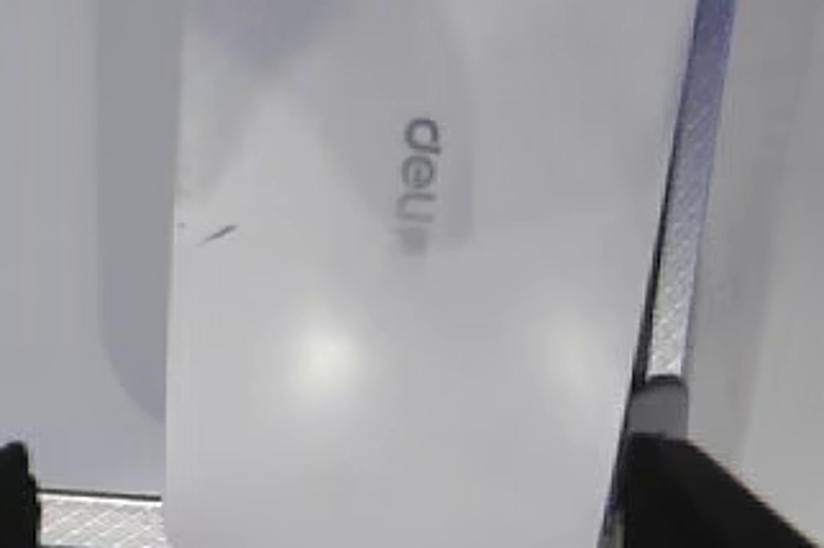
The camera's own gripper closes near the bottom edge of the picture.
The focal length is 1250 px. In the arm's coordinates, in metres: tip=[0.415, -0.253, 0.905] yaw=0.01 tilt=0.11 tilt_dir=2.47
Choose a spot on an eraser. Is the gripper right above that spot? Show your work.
Eraser: pixel (431, 180)
Where the gripper would land: (344, 332)
Gap right in the image ≈ 0.010 m
Gap up in the image ≈ 0.022 m
Image right, in the arm's axes = (cos(yaw), sin(yaw)) = (cos(0.01), sin(0.01)) = (1.000, 0.010)
Image up, in the arm's axes = (-sin(yaw), cos(yaw)) = (-0.010, 1.000)
Move = gap right × image right + gap up × image up = 0.010 × (1.000, 0.010) + 0.022 × (-0.010, 1.000) = (0.010, 0.022) m
Goal = tip + move = (0.415, -0.253) + (0.010, 0.022) = (0.425, -0.231) m
Distance to move = √(0.010² + 0.022²) = 0.024 m
Lined up (within 0.02 m)? 0.024 ≥ 0.02, so no
